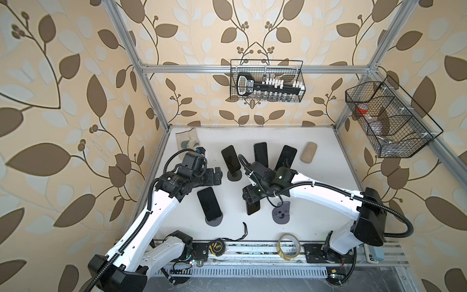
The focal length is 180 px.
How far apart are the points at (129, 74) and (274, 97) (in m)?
0.729
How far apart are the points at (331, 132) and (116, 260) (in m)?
1.252
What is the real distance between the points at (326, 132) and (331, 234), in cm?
72.6
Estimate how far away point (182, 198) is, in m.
0.510
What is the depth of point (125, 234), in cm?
42.0
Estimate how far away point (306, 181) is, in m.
0.518
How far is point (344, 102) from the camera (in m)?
0.912
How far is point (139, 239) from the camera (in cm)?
41.2
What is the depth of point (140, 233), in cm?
41.8
